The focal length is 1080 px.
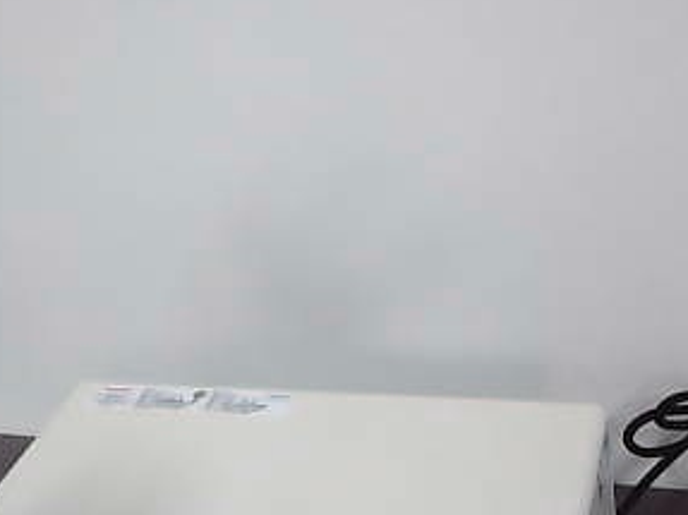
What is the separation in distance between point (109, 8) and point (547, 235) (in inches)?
14.28

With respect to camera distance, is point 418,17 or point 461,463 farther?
point 418,17

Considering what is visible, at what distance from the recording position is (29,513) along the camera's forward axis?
63.9 centimetres

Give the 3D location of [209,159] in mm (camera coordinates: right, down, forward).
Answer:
(-105, -77, 851)

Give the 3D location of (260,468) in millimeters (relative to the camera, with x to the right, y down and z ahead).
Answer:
(-50, 128, 645)

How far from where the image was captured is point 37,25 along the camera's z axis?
0.836 metres

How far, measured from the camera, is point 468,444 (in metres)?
0.632

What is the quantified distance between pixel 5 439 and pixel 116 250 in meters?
0.294

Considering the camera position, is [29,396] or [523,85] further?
[29,396]

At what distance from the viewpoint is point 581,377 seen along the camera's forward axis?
851 mm

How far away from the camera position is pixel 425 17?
74.7 cm

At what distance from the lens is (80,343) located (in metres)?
0.993

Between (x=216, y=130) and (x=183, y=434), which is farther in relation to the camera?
(x=216, y=130)

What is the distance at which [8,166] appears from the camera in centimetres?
91.4

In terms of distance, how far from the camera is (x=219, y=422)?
693mm

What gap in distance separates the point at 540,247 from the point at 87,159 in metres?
0.369

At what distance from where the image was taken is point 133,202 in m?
0.894

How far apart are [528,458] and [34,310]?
548 millimetres

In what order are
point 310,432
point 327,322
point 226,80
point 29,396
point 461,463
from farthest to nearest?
point 29,396 → point 327,322 → point 226,80 → point 310,432 → point 461,463

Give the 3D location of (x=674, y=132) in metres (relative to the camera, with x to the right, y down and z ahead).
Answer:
(0.210, -0.078, 0.737)

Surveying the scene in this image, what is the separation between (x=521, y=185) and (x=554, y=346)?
136 mm

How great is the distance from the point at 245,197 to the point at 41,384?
330mm

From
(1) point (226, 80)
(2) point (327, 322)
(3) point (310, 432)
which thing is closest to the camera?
(3) point (310, 432)
